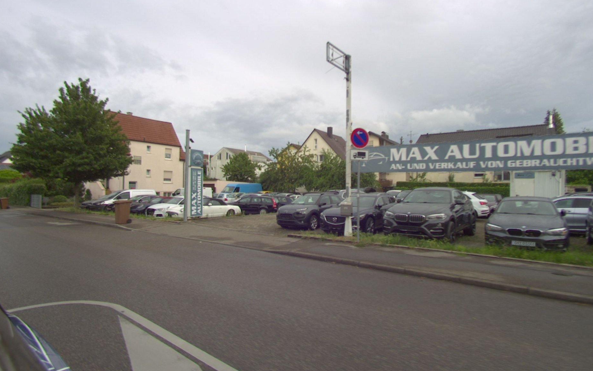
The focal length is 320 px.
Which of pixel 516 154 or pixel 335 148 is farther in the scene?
pixel 335 148

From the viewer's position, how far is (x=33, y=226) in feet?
48.8

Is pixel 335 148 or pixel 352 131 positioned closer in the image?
pixel 352 131

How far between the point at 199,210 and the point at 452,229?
39.9 ft

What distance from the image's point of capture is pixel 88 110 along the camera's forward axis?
75.9 ft

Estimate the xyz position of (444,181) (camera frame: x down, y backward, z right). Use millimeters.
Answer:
(-430, -36547, 16737)

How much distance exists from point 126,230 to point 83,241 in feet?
11.0

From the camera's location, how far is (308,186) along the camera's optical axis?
118 ft

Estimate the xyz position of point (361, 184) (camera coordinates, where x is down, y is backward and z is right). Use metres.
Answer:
(-0.12, -31.30, 6.38)

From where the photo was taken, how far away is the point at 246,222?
1643cm

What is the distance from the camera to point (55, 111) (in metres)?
21.6

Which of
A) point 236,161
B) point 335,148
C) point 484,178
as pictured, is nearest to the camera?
point 484,178

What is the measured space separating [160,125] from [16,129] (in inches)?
876

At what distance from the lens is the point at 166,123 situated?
44.1 meters

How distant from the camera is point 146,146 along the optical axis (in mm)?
37785

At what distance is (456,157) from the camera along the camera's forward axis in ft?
28.2

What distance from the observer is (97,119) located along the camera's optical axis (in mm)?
21631

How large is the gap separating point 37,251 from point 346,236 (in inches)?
335

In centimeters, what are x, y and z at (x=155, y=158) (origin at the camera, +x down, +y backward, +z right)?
(-317, -3874, -1730)

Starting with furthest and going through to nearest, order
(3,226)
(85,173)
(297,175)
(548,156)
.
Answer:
(297,175) → (85,173) → (3,226) → (548,156)

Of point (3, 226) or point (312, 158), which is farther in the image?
point (312, 158)

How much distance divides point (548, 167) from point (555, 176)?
1313 cm

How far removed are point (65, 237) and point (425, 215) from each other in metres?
11.8
